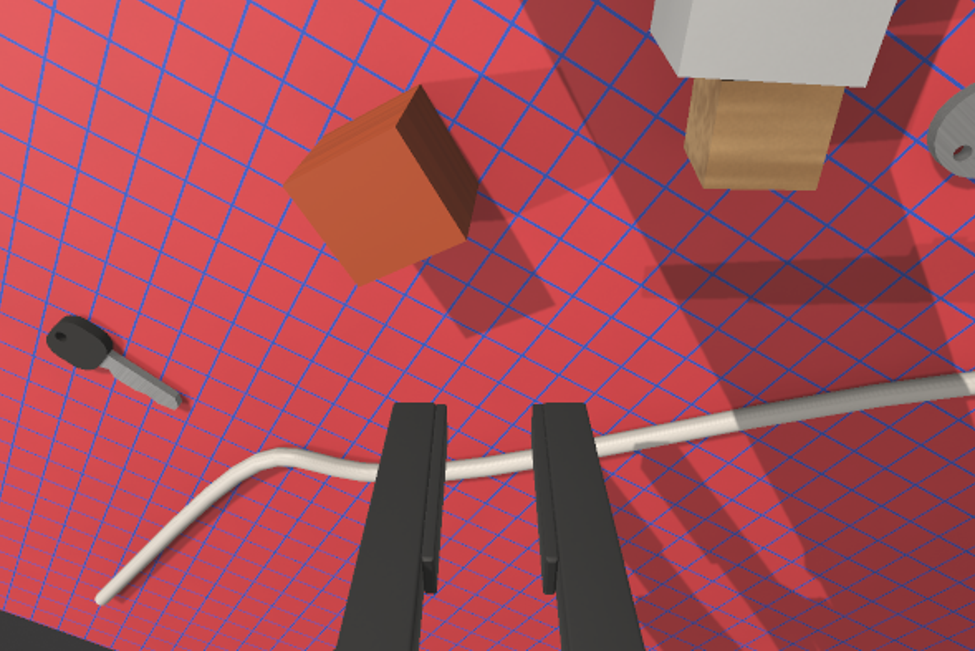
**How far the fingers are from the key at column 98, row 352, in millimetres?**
144 mm

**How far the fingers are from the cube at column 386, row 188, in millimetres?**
56 mm

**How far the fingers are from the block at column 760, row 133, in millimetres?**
83 mm

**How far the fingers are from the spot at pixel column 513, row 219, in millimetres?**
56 mm

